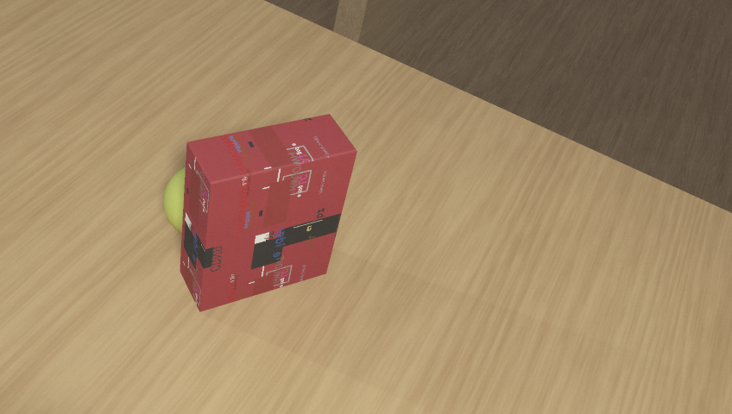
Width-wise, the box near x=262, y=208 comes in at 7.9 cm.
The box near x=262, y=208 appears at a camera distance of 36.2 cm.
